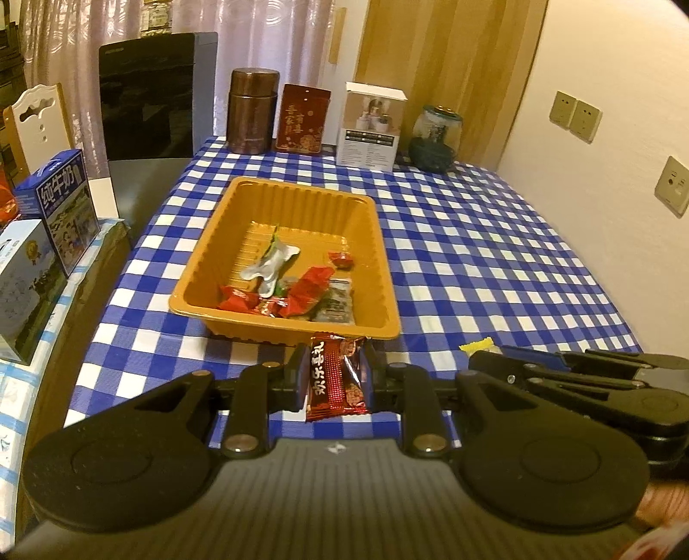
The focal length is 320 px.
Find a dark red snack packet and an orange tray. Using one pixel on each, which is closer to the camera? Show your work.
Dark red snack packet: pixel (335, 379), depth ≈ 13.5 cm
Orange tray: pixel (203, 278), depth ≈ 31.5 cm
Compare the depths: 13.5 < 31.5
Closer: dark red snack packet
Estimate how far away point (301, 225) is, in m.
0.493
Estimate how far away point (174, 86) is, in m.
0.699
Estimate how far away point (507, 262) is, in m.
0.528
